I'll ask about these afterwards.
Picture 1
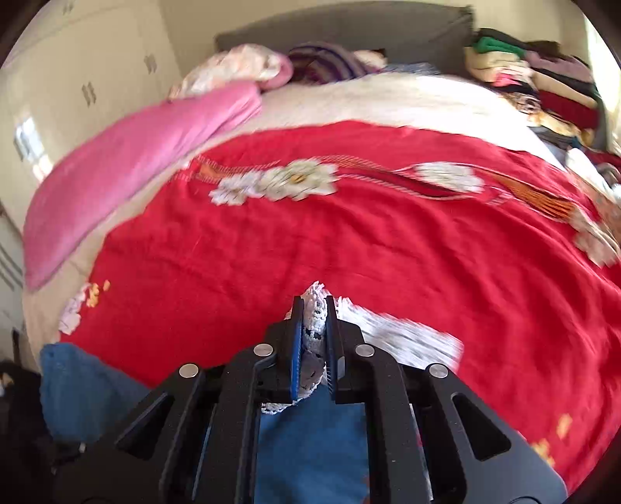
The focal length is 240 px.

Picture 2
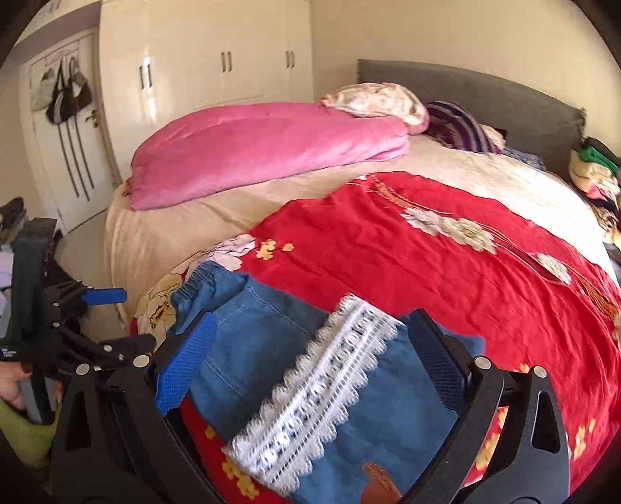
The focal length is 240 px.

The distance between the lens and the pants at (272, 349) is 23.4 centimeters.
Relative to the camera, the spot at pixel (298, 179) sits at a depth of 68.3 centimeters.
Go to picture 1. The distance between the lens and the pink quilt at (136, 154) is 50.4 centimeters.
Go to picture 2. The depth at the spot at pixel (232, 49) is 161.4 centimeters.
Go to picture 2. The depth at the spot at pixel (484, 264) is 32.3 centimeters.
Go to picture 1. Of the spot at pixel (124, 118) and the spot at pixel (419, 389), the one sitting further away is the spot at pixel (124, 118).
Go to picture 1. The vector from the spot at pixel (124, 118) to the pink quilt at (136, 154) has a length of 39.4 centimeters.
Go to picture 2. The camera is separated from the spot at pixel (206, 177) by 58.8 centimeters.
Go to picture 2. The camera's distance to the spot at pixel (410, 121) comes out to 111.4 centimeters.
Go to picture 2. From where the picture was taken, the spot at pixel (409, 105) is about 109.7 centimeters away.
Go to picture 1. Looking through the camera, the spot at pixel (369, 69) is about 107.8 centimeters away.
